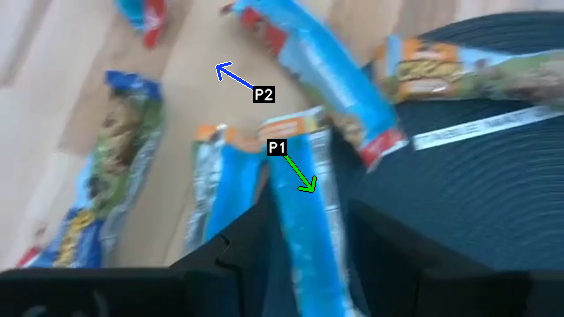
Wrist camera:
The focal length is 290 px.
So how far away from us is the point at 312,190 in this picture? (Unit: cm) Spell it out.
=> fifteen centimetres
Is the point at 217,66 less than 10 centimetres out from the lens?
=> no
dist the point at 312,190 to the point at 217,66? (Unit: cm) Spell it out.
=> ten centimetres
